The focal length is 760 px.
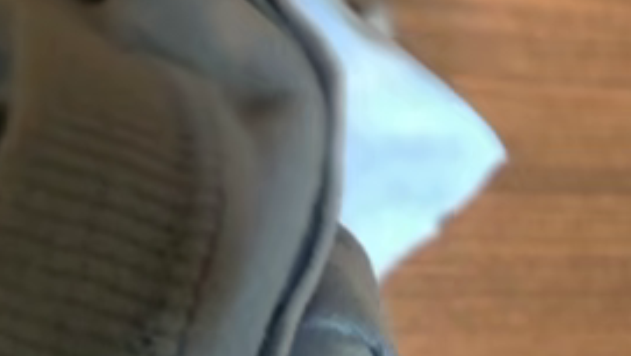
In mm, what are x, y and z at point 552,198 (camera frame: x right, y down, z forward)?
(88, 8, 295)

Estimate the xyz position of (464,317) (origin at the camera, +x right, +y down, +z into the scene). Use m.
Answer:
(0.057, 0.055, 0.306)

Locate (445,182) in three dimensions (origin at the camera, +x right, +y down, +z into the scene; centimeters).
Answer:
(4.4, 0.1, 26.5)

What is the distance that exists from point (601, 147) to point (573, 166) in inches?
0.48

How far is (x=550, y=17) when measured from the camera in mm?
267

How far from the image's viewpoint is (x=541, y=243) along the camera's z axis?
0.989 feet

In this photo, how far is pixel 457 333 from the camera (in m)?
0.31

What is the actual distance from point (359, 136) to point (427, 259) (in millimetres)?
72

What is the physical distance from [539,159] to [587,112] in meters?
0.02

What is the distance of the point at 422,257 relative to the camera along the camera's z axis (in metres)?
0.29

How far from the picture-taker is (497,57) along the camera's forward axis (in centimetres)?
26.8

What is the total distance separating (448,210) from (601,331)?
0.10 metres

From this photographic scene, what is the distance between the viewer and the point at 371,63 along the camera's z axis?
0.779 feet

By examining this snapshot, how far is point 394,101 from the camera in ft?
0.80

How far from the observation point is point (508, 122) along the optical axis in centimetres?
27.9

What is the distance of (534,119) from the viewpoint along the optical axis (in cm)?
28.1

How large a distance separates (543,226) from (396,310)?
0.06 m
